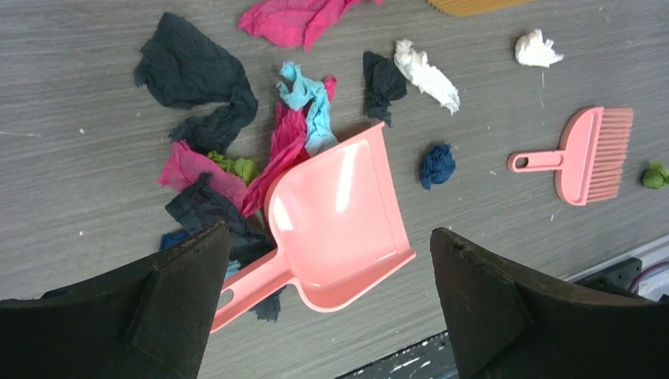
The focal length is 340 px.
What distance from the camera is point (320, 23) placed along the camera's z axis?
26.0 cm

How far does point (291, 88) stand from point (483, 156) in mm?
218

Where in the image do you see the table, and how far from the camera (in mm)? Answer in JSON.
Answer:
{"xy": [79, 158], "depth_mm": 231}

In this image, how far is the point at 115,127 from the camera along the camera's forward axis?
0.234 metres

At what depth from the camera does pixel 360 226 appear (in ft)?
1.055

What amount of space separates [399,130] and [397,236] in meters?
0.104

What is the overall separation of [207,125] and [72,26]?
0.098 m

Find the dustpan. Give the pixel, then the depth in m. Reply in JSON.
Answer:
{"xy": [339, 229], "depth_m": 0.315}

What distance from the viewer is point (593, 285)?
0.462 meters

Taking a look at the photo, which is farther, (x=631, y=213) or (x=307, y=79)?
(x=631, y=213)

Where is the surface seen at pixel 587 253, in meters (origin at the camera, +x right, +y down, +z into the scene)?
(0.351, 0.086, 0.467)

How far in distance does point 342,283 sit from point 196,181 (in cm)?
16.5

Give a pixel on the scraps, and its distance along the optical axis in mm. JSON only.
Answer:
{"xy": [297, 133], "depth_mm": 264}

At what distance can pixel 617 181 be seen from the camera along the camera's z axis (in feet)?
1.437

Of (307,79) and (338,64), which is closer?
(307,79)

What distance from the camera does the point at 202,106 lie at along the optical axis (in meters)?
0.251

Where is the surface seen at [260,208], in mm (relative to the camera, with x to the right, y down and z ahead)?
(-61, 14, 284)

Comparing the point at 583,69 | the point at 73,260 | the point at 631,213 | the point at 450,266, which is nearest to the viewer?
the point at 450,266

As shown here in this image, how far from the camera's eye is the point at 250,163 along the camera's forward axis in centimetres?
26.2

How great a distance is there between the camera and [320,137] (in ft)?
0.886
